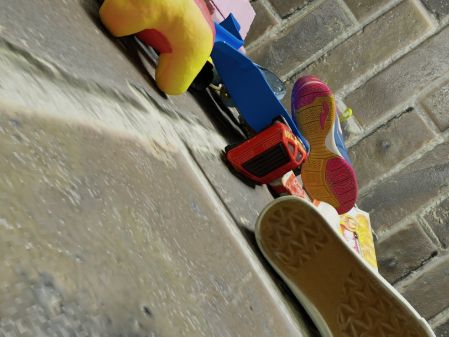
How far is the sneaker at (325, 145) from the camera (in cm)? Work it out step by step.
Edge pixels: (301, 76), (339, 214)
Actual size across the view ≈ 23.7 cm
Size in pixels = √((339 - 301)² + (214 - 76)²) = 143 px
Focal length ≈ 510 px
Depth = focal length × actual size / size in pixels = 510 × 23.7 / 143 = 84.5 cm
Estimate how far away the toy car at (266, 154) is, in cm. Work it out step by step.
Edge pixels: (238, 172), (297, 137)
Actual size across the view ≈ 8.9 cm
Size in pixels = √((297 - 238)² + (172 - 137)²) = 69 px
Depth = focal length × actual size / size in pixels = 510 × 8.9 / 69 = 65.8 cm
